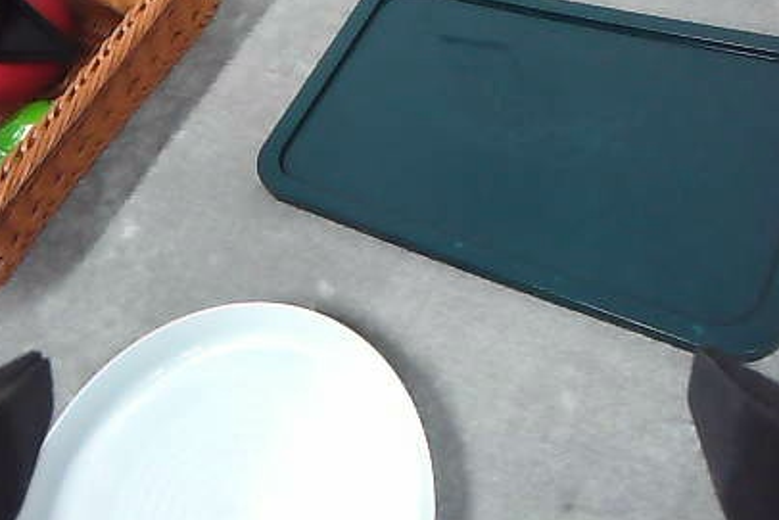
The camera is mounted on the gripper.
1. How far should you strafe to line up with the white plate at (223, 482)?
The left/right displacement of the white plate at (223, 482) relative to the tool tip is 6.3cm left.
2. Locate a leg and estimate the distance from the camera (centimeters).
The camera can't see the leg from here.
